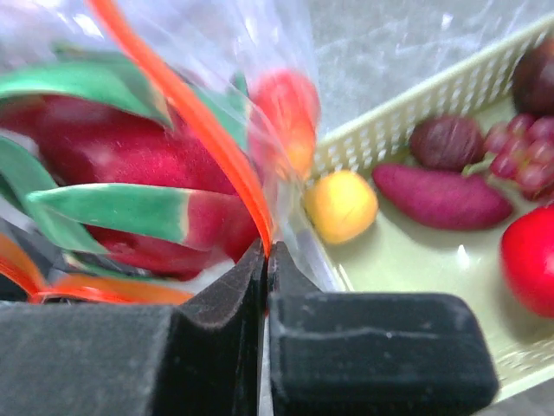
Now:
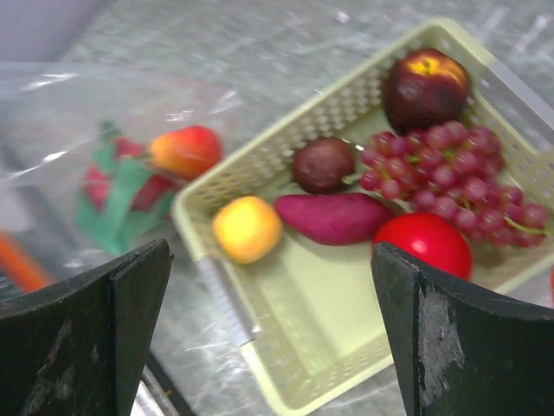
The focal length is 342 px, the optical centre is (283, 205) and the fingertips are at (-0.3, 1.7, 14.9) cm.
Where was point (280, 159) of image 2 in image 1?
[385, 141]
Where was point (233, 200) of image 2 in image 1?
[331, 174]
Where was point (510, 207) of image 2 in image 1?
out of view
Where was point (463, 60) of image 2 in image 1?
out of view
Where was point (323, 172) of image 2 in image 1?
[449, 147]
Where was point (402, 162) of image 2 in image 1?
[549, 147]
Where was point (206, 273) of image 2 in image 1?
[300, 252]
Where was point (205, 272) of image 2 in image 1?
[299, 251]
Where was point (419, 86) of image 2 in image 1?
out of view
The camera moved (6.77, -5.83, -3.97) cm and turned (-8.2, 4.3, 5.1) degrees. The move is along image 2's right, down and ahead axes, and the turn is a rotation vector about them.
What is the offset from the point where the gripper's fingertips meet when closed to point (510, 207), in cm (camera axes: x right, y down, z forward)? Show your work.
Same point in image 1: out of view, so can't triangulate
Estimated depth ≈ 27.1 cm
Right of the camera ≈ 18.2 cm
Down from the camera ≈ 0.2 cm
From the fingertips = (right, down, depth) − fingertips = (18.2, 0.2, 27.1) − (-0.3, 1.7, 14.9) = (18.5, -1.5, 12.2) cm
Is that point where the fingertips would close? no
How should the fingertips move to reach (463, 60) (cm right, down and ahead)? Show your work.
Same point in image 1: out of view, so can't triangulate
Estimated depth ≈ 28.2 cm
Right of the camera ≈ 15.1 cm
Down from the camera ≈ -12.1 cm
From the fingertips = (right, down, depth) − fingertips = (15.1, -12.1, 28.2) − (-0.3, 1.7, 14.9) = (15.4, -13.8, 13.3) cm
Is that point where the fingertips would close? no
